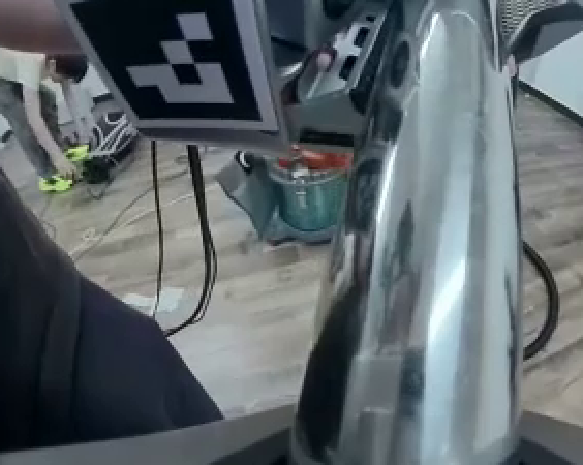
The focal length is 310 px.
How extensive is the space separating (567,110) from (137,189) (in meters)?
3.374

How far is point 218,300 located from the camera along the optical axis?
3.927ft

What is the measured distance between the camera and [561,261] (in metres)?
0.989

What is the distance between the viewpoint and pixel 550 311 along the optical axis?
0.853m

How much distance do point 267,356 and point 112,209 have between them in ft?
4.149

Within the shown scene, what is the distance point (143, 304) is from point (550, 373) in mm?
1496

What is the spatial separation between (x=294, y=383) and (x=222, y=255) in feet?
2.095

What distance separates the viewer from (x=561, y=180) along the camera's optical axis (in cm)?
136.4

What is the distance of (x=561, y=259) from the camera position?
0.997 meters

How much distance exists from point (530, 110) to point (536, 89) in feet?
1.582

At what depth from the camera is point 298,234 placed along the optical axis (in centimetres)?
125.9

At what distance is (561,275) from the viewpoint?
0.941 meters

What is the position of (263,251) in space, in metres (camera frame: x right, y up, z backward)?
(-0.116, -0.076, -1.332)

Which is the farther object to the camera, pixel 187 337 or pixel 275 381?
pixel 187 337

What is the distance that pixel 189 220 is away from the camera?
1553 millimetres

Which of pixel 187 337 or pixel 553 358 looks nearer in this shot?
pixel 553 358

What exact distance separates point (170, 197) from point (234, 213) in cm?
43.3

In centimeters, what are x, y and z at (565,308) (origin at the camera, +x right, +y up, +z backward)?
(100.3, -29.8, -84.1)

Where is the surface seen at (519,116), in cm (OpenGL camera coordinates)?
(179.9, 100.5, -199.8)

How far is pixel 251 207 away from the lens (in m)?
1.226
